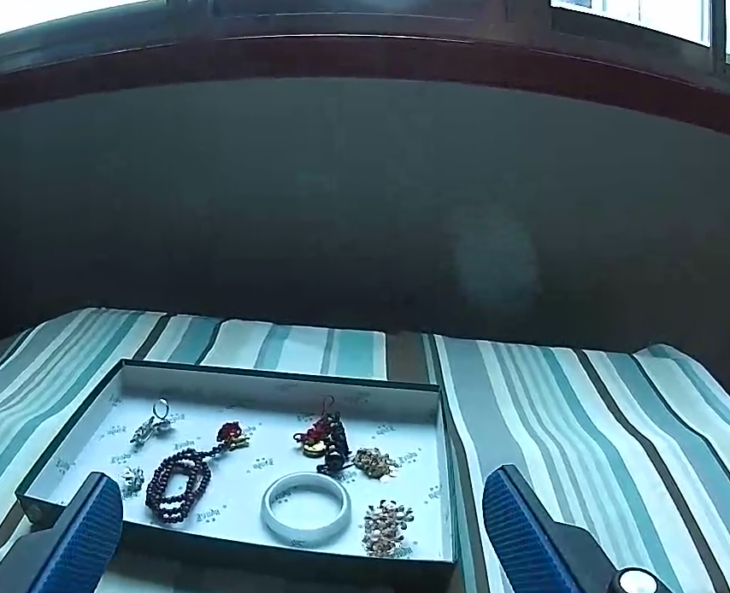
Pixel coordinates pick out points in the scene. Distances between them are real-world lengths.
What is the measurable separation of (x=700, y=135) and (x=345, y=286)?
71.1cm

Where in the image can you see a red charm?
[232, 432]

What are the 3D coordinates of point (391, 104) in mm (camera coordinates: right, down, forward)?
(47, -301, 790)

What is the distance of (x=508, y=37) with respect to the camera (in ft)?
2.563

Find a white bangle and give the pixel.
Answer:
(305, 507)

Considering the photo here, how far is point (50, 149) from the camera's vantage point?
0.820 meters

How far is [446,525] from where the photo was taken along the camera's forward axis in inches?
13.84

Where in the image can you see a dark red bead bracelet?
(176, 488)

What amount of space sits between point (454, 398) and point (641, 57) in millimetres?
711

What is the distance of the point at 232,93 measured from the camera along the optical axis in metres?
0.787

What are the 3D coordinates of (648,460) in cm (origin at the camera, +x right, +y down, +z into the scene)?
(28.0, 15.1, 44.2)

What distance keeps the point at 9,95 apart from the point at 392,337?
2.711 feet

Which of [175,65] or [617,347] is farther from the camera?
[617,347]

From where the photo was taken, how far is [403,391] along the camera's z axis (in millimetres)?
491

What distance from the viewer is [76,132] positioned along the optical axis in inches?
31.91

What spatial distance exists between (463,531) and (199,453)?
22.5 cm

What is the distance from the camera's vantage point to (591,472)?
42.7 centimetres

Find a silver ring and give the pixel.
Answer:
(160,409)

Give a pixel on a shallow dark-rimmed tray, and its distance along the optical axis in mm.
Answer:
(241, 546), 303 mm

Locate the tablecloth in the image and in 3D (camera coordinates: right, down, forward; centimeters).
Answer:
[595, 435], at (24.0, 13.7, 49.2)

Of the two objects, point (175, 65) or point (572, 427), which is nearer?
point (572, 427)

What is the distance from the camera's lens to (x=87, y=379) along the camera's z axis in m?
0.550
